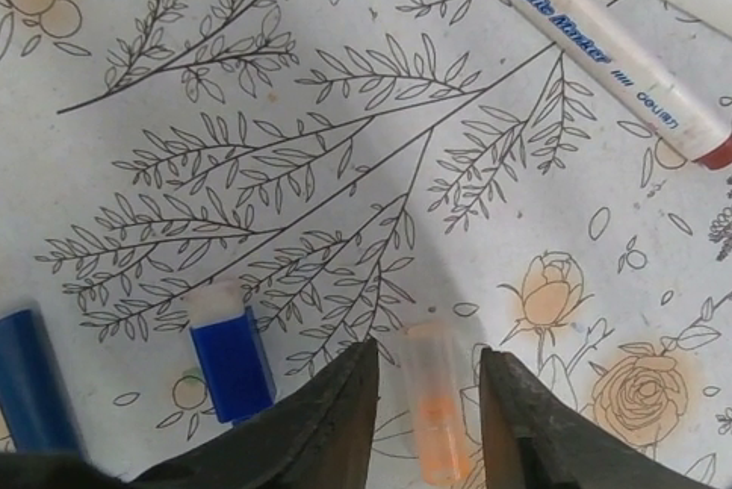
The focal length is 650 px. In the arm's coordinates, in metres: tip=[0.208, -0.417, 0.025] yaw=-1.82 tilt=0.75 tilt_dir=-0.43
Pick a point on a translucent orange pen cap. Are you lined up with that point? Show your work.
Translucent orange pen cap: pixel (436, 401)
Going straight down, the gripper lands at: (415, 352)
Offset right in the image ≈ 0.005 m
Offset up in the image ≈ -0.013 m
Image right, in the arm's axes = (cos(yaw), sin(yaw)) = (cos(-1.82), sin(-1.82)) = (-0.247, -0.969)
Image up, in the arm's axes = (-sin(yaw), cos(yaw)) = (0.969, -0.247)
Move = offset right · image right + offset up · image up = 0.005 · (-0.247, -0.969) + (-0.013) · (0.969, -0.247) = (-0.014, -0.002) m
Goal = tip + move = (0.208, -0.417) + (-0.014, -0.002) = (0.194, -0.419) m
Distance to move = √((-0.014)² + (-0.002)²) = 0.014 m
Lined up (within 0.02 m)? 0.014 < 0.02, so yes
